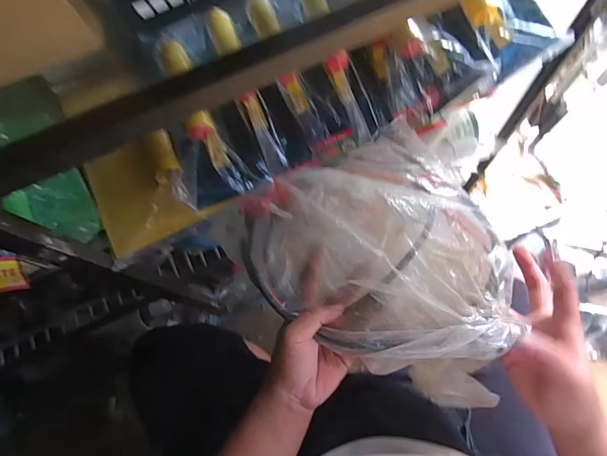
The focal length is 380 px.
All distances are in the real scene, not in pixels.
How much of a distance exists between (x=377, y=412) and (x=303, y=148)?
383mm

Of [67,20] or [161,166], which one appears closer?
[67,20]

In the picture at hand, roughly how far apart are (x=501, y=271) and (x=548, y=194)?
3.135ft

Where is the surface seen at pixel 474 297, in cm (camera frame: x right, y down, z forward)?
(17.5, 7.0, 37.0)

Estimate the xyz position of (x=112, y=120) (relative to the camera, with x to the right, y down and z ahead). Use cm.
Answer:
(-14.0, -8.0, 29.6)

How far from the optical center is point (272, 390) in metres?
0.39

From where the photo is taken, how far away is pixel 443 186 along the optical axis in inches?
18.09

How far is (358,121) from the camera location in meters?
0.54

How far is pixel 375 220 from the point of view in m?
0.45

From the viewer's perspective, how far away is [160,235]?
1.787 feet

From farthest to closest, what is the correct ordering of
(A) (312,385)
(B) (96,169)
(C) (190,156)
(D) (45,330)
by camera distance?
1. (D) (45,330)
2. (B) (96,169)
3. (C) (190,156)
4. (A) (312,385)

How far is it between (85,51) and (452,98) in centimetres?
42.9

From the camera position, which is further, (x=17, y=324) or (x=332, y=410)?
(x=17, y=324)

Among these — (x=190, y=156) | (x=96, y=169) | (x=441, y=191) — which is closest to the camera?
(x=441, y=191)

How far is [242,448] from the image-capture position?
0.37 metres

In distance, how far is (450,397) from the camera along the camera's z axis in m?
0.40

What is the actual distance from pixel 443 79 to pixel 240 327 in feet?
2.56

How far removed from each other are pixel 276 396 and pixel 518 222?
1079 mm

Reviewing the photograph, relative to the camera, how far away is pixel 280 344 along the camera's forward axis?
392mm

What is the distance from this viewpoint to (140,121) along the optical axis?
1.025ft

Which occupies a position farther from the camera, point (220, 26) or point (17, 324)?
point (17, 324)

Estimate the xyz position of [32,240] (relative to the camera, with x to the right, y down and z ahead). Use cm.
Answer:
(-26.7, 1.3, 40.1)

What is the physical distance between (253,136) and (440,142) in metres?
0.40
